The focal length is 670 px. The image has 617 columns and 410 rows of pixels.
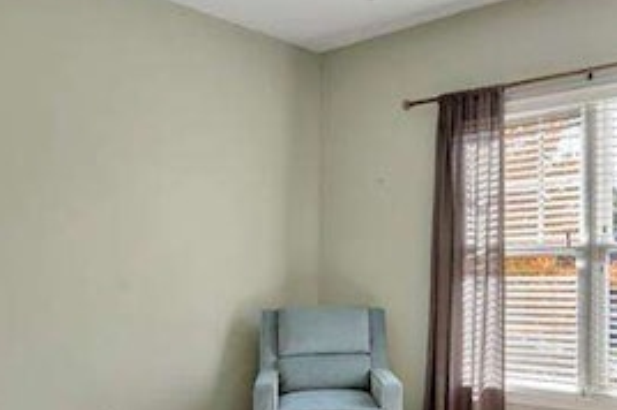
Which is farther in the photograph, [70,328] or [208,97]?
[208,97]

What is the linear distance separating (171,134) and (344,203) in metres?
1.22

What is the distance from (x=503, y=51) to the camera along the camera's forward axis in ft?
12.5

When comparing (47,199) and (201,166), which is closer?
(47,199)

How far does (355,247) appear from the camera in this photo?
4430 mm

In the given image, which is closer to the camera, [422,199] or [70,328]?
[70,328]

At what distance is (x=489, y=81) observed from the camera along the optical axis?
385cm

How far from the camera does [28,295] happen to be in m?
3.33

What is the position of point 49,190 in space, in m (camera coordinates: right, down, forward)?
(-1.23, -0.05, 3.46)

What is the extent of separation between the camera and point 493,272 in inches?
143

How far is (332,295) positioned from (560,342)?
1.65 metres

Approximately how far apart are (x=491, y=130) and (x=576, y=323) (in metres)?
1.18

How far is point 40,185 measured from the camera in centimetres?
342

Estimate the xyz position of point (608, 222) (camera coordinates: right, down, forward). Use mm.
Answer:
(1561, 90, 3293)

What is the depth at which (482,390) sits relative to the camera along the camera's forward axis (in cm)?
358

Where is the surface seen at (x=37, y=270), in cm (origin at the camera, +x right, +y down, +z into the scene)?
(-128, 34, 338)

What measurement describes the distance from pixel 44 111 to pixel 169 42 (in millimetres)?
854

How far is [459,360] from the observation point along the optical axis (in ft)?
12.1

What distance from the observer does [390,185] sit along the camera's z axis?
427cm

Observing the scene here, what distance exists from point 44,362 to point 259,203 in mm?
1607

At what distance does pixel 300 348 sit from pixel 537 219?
1.57 metres
